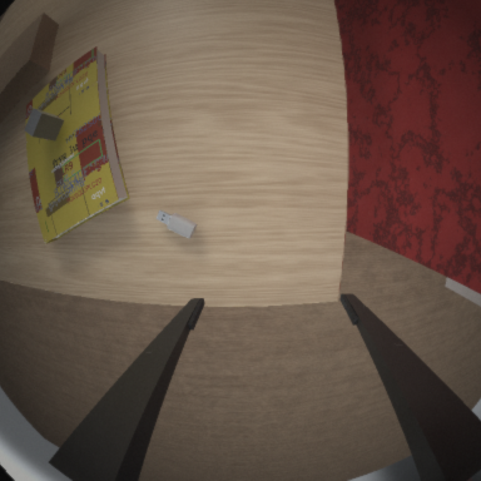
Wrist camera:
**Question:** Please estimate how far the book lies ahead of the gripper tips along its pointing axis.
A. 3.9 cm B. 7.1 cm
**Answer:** A. 3.9 cm

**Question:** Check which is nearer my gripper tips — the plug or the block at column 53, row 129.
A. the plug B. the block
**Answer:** A. the plug

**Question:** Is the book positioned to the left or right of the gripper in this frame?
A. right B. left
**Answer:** B. left

